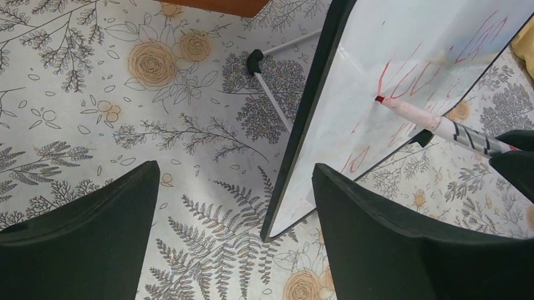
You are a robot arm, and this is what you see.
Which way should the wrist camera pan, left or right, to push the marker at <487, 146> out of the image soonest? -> left
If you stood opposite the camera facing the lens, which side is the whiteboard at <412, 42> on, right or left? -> left
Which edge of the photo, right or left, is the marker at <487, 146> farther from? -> left
